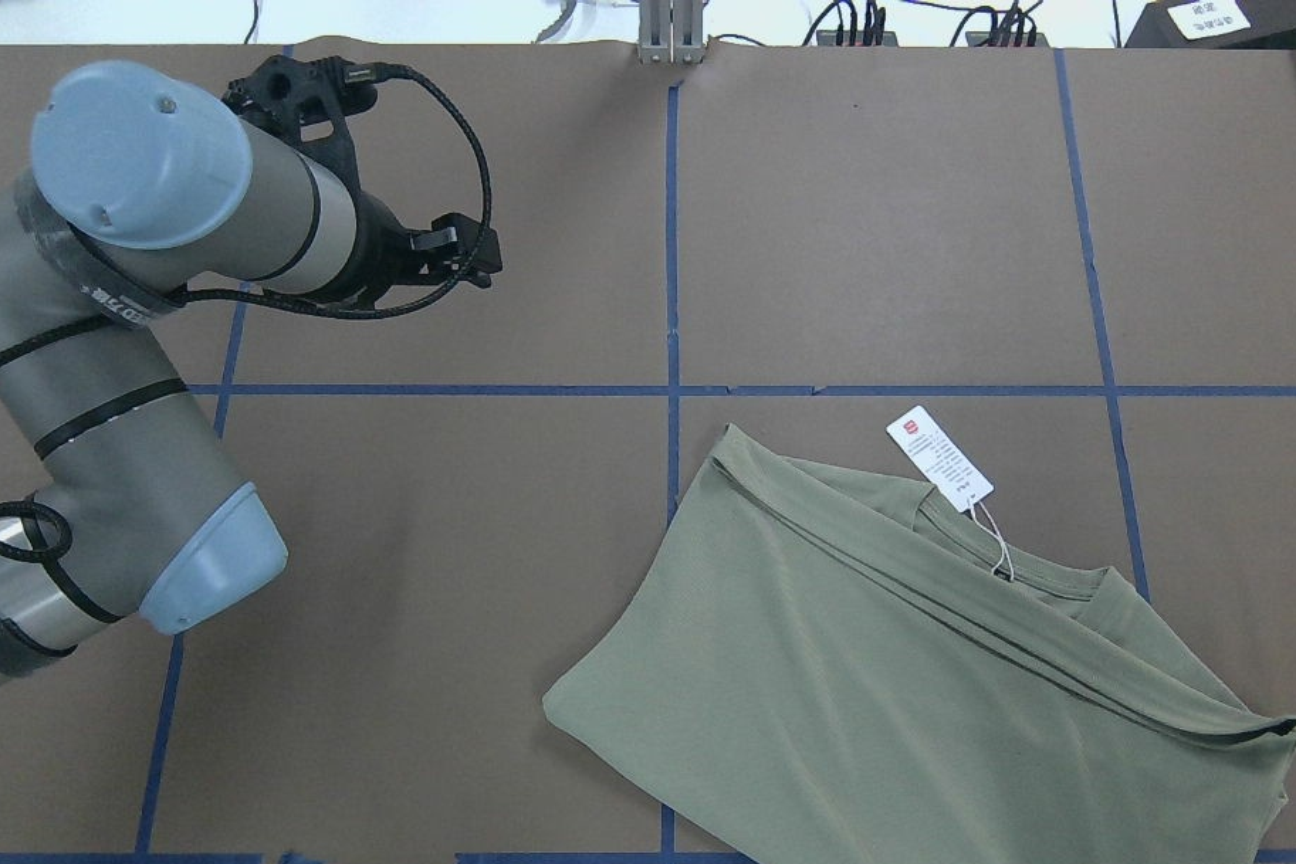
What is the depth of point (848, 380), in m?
0.902
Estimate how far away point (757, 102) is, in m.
1.019
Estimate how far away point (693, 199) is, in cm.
97.4
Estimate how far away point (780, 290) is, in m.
0.936
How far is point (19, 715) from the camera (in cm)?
78.9
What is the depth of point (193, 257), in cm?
46.2
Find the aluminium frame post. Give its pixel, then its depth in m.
(670, 31), 0.994 m
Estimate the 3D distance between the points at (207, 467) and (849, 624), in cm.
50.6
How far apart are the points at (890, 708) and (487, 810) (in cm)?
32.5
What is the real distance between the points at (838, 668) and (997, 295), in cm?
39.7
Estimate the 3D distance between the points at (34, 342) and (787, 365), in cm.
59.8
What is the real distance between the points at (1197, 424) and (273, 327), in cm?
84.9
